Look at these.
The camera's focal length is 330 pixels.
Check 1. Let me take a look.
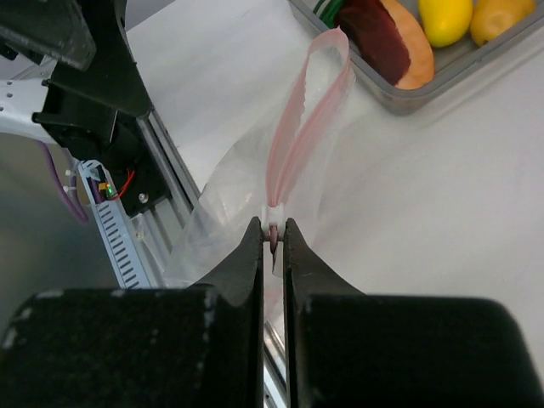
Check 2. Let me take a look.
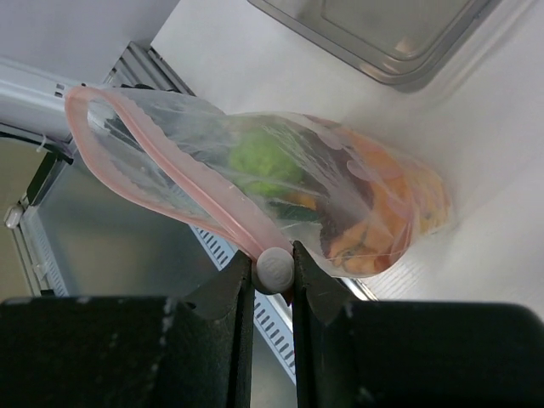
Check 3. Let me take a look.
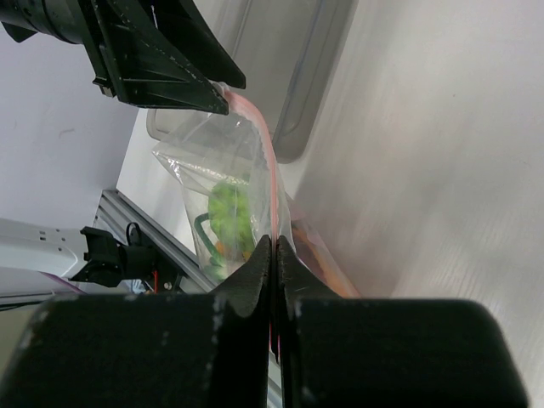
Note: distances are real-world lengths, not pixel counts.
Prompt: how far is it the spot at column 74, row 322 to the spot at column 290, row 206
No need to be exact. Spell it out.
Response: Sixteen inches.

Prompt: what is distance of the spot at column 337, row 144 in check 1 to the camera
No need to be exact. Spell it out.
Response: Eighteen inches.

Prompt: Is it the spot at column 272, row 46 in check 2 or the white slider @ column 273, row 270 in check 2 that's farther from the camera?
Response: The spot at column 272, row 46 in check 2.

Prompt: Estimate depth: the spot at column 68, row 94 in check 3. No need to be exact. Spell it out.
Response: Twenty-eight inches.

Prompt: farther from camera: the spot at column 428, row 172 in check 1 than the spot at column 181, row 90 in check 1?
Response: No.

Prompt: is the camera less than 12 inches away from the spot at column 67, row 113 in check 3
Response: No.

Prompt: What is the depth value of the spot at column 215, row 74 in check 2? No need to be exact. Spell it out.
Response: Twenty-three inches.

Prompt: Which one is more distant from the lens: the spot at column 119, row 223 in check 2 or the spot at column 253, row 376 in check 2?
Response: The spot at column 119, row 223 in check 2.

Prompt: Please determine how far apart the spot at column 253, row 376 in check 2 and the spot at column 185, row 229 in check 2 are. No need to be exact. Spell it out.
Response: Twenty inches.

